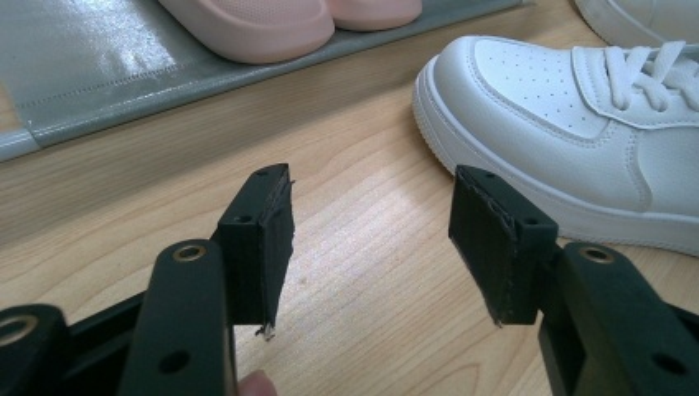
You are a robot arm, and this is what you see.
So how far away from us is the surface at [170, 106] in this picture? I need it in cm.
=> 19.8
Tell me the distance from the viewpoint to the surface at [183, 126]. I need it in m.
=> 0.195
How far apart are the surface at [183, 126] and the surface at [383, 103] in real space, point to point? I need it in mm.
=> 125
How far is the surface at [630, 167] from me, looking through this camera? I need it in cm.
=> 17.7
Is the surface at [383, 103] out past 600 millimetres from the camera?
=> no
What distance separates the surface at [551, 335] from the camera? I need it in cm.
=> 7.3
